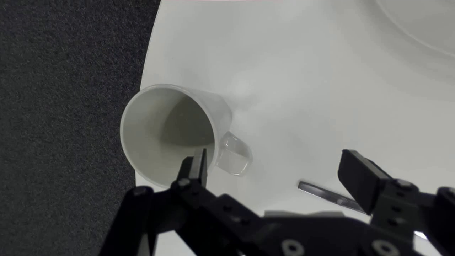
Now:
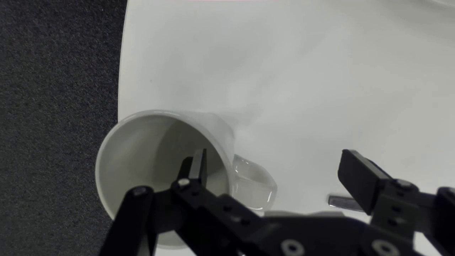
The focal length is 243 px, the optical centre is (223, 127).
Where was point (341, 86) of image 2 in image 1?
[329, 93]
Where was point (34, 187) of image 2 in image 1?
[52, 130]
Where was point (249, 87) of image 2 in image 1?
[252, 78]
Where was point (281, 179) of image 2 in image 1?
[264, 160]
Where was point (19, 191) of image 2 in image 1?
[38, 131]
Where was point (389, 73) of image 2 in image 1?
[371, 89]
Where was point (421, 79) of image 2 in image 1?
[397, 99]
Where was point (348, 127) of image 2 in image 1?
[327, 127]
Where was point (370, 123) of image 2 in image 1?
[346, 128]
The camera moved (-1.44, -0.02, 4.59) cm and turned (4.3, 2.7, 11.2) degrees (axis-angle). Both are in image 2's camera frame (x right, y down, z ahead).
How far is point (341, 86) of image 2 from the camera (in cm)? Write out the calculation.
Same point in image 1: (329, 93)
Lens distortion: small
With the camera's turn undone = (329, 93) rotated by (-4.3, -2.7, -11.2) degrees = (308, 94)
Parallax in x = 308 - 341 = -33 px
Pixels from centre = 308 - 223 = 85 px
Depth = (focal length · move right - pixels from centre · move ahead) / parallax = (243 · (-1.44) - 85 · 4.59) / (-33) = (-349.92 - 390.15) / (-33) = -740.07 / (-33) = 22.4 cm
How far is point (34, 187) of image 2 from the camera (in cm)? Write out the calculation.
Same point in image 1: (52, 130)
Lens distortion: small
With the camera's turn undone = (52, 130) rotated by (-4.3, -2.7, -11.2) degrees = (39, 184)
Parallax in x = 39 - 34 = 5 px, too small to triangulate
Depth ≈ 122.2 cm
